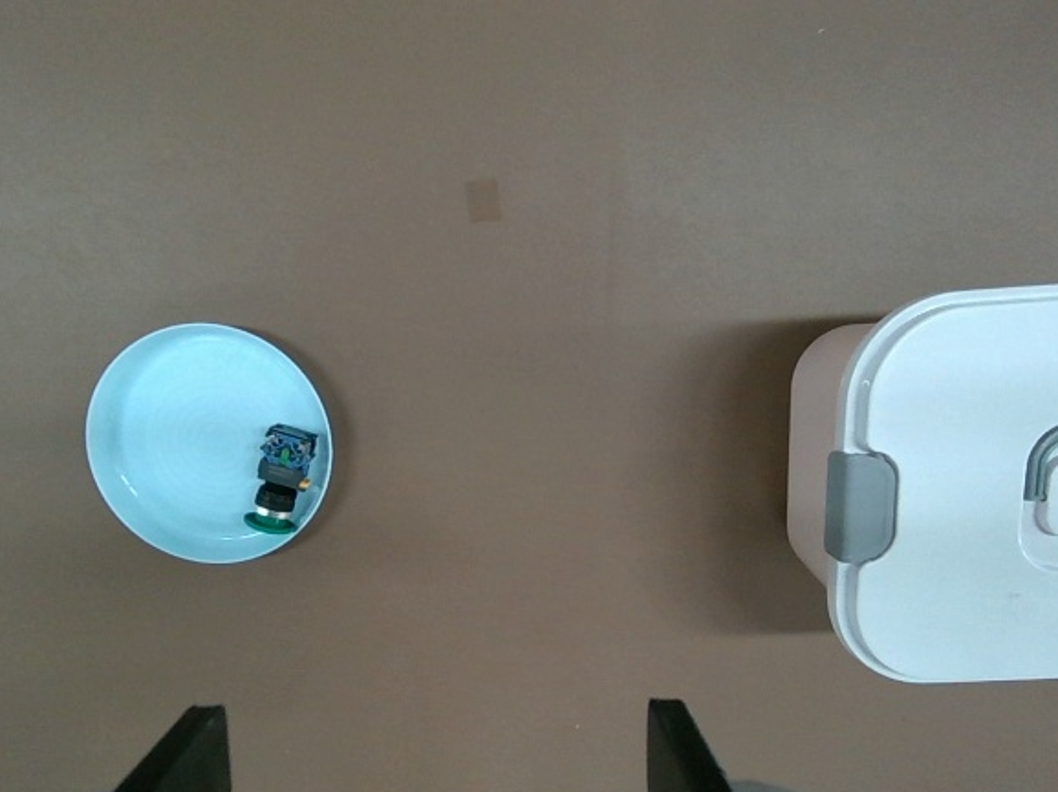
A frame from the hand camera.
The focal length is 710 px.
**Question:** How far from the camera would you say the blue plate is in centimetres? Roughly is fine. Leave out the unit.
**Answer:** 54

**Question:** I'm about to grab the blue plate. How wide is it in centimetres? Roughly is fine. Leave out the unit.
**Answer:** 18

